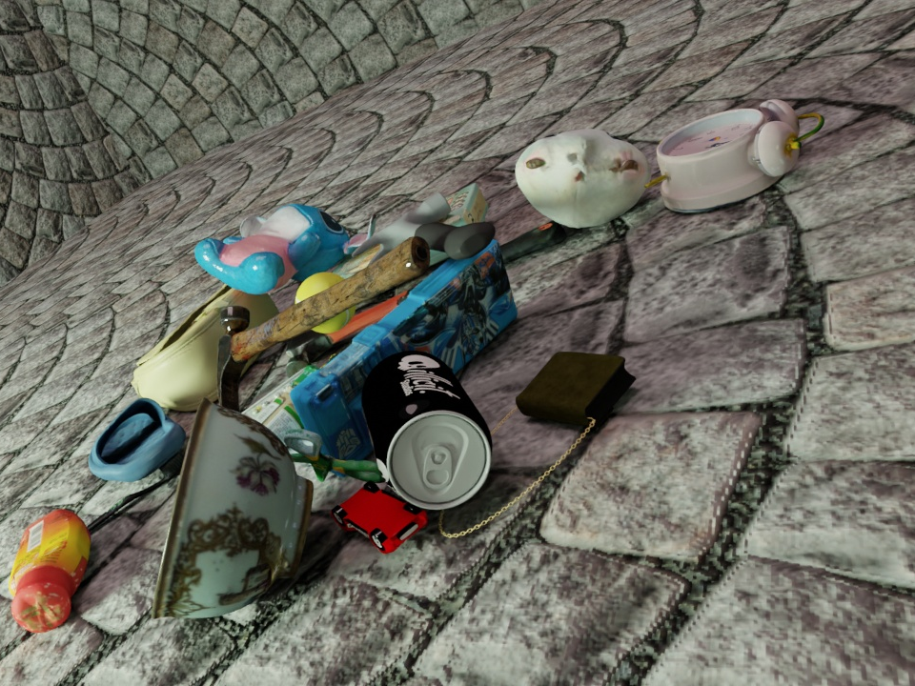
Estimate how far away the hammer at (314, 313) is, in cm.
86.2
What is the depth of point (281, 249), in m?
1.033
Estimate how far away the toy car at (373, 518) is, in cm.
63.3
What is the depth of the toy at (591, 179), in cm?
94.4
